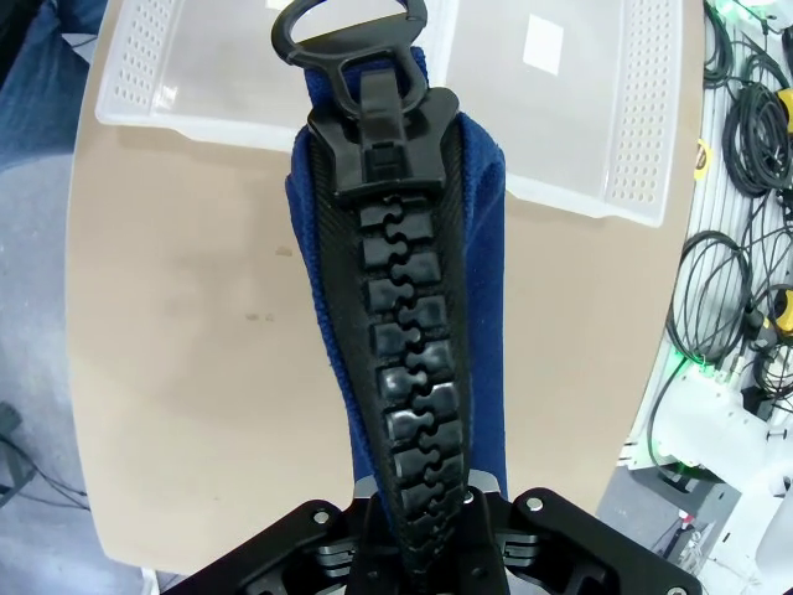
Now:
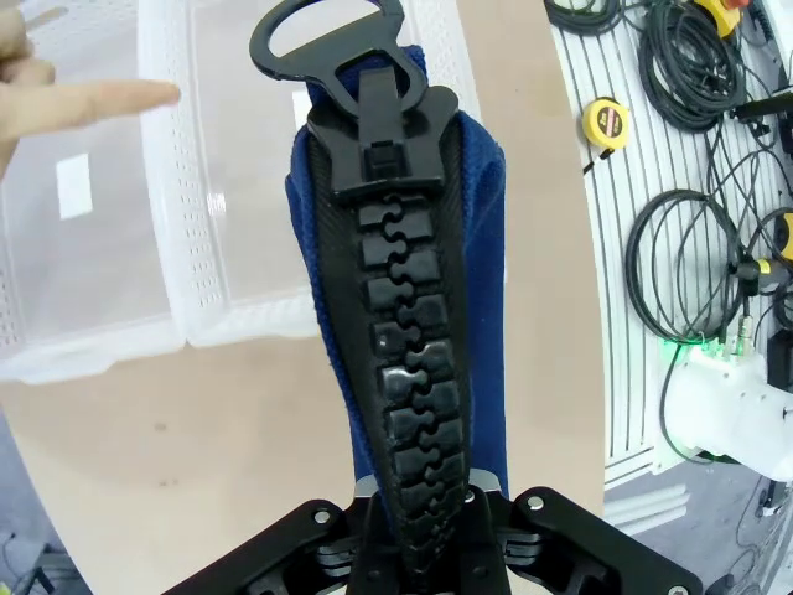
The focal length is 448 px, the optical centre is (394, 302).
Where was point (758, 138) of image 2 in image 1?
[787, 221]
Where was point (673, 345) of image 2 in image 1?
[680, 356]
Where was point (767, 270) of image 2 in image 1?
[766, 326]
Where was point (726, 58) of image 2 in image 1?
[786, 149]
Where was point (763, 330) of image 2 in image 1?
[741, 379]
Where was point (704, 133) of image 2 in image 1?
[751, 198]
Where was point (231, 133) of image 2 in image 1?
[473, 17]
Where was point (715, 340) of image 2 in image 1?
[712, 366]
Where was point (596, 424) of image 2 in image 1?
[640, 386]
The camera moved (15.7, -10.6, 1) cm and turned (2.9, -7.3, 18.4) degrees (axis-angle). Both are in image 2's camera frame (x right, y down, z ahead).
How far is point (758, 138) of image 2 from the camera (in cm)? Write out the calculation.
Match in image 1: (787, 221)
Lens distortion: too large to triangulate
Depth ≈ 54.8 cm
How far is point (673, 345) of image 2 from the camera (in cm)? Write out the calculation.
Match in image 1: (680, 356)
Lens distortion: too large to triangulate
Depth ≈ 55.5 cm
